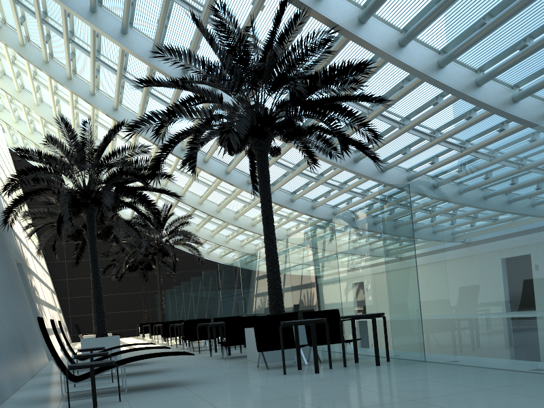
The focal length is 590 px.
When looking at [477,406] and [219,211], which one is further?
[219,211]

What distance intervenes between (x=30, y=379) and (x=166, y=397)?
579 centimetres

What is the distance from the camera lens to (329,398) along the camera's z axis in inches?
232

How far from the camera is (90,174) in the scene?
1651 centimetres

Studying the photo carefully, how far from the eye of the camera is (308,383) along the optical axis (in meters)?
7.24

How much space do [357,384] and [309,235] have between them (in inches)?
250

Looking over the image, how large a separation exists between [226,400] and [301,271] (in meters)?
7.17

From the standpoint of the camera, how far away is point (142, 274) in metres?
37.5

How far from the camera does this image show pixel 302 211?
24.6m

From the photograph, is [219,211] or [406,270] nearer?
[406,270]

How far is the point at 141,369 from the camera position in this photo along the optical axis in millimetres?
11603

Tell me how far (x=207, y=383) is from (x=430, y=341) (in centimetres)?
327

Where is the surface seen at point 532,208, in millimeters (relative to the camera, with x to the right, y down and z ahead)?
(2826, 55, 6515)

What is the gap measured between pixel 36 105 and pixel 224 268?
14371 millimetres

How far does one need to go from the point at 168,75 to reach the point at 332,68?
7032 millimetres

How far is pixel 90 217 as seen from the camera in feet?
53.7

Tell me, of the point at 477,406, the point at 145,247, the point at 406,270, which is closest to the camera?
the point at 477,406

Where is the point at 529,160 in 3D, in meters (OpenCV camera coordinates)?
(2.79, -0.45, 6.59)

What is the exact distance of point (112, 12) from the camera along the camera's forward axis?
57.7 ft

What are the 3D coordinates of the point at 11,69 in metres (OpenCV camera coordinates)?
(-10.82, -5.50, 25.84)

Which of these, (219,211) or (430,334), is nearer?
(430,334)

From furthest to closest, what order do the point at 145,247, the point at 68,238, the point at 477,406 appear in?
the point at 145,247 > the point at 68,238 > the point at 477,406

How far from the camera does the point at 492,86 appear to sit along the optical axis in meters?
13.3
